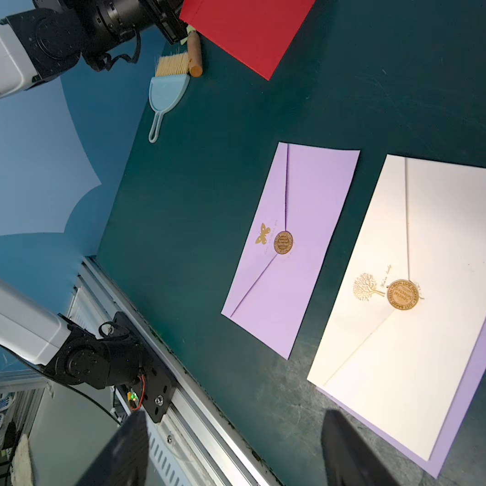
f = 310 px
Is the red envelope @ (252, 29) leftward or rightward of the gripper?
right
Is the lilac envelope @ (310, 172) leftward or rightward of the gripper?
right
Is the round gold seal @ (402, 290) leftward or rightward of the gripper?
right
Is the cream envelope @ (444, 219) leftward or rightward of the gripper?
right
In the tool frame, what's the up/down move from the current aim to the lilac envelope @ (310, 172)? Report lengths in inches. Just the number. Positive means down.
-0.4
Given the gripper's current pointing direction, how far ahead of the fingertips is the cream envelope @ (444, 219)? Report lengths in inches. Just the number.
7.3
Distance the end effector must still advance to draw even with the red envelope @ (252, 29)? Report lengths in inches. Just the number.
13.7
